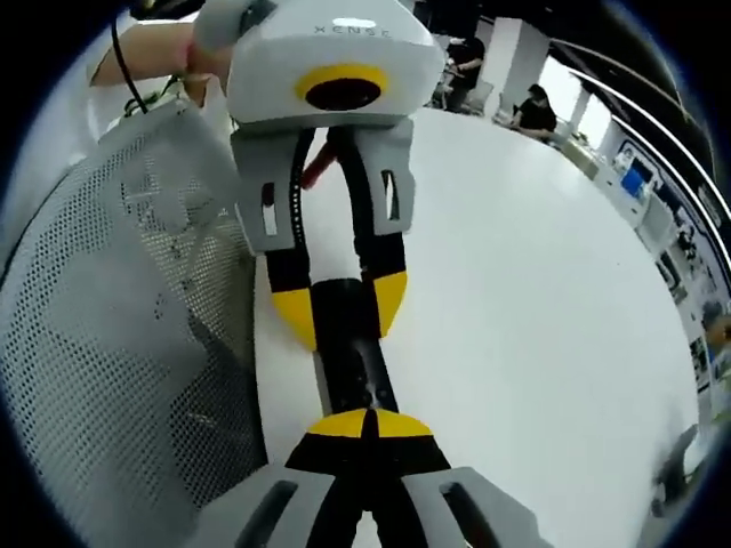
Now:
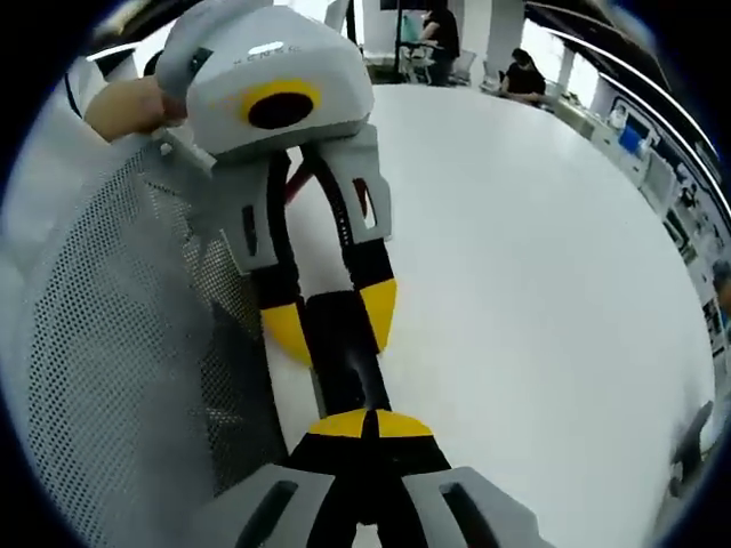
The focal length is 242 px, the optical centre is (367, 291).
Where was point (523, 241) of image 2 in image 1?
[521, 260]
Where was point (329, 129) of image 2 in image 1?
[373, 117]
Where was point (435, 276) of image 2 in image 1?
[438, 280]
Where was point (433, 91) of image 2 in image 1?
[447, 117]
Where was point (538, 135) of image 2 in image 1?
[543, 169]
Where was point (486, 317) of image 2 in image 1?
[483, 324]
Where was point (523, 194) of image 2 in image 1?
[524, 219]
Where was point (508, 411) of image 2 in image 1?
[501, 416]
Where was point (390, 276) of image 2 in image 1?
[402, 269]
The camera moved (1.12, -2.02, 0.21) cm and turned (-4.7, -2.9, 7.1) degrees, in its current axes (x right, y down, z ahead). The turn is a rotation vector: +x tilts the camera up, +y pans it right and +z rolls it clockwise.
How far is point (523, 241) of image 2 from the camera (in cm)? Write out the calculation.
Same point in image 1: (521, 260)
Lens distortion: too large to triangulate
Estimated depth ≈ 20.6 cm
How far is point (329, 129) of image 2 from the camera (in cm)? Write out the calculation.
Same point in image 1: (373, 117)
Lens distortion: too large to triangulate
Estimated depth ≈ 8.2 cm
